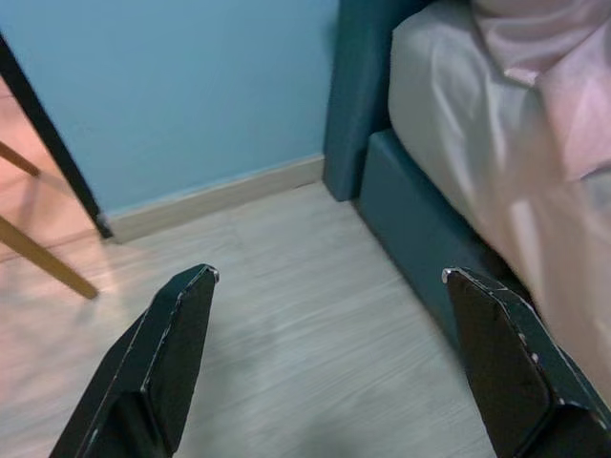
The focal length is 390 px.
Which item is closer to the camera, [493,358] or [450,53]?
[493,358]

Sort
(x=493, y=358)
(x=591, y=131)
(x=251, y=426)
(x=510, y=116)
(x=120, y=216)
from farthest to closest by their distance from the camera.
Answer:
(x=120, y=216), (x=251, y=426), (x=510, y=116), (x=591, y=131), (x=493, y=358)

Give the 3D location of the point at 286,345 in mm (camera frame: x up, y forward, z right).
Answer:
(-212, 700, -39)

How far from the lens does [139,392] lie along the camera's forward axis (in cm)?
6.5

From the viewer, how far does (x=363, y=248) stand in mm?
860

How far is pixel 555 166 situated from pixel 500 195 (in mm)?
79

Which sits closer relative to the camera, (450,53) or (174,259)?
(450,53)

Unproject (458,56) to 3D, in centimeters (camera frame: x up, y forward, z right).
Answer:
(21.0, 47.8, 18.4)

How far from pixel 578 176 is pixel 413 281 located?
1.446 ft

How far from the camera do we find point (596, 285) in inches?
14.07

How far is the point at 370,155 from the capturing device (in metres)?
0.741

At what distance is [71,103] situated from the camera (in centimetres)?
55.3

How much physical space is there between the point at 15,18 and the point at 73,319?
49.6 centimetres

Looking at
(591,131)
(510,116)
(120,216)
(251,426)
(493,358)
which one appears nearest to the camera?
(493,358)

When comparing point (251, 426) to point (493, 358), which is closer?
point (493, 358)

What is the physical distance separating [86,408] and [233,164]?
72.5 cm

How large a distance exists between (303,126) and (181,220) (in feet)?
1.052

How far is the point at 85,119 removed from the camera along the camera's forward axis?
58.0cm

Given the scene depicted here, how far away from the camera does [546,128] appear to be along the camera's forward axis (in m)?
0.366

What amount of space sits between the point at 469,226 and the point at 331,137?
37.1 centimetres

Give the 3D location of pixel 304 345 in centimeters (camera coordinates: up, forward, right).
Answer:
(-21.3, 70.2, -0.8)

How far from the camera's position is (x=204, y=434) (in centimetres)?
59.5

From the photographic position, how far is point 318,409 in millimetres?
627
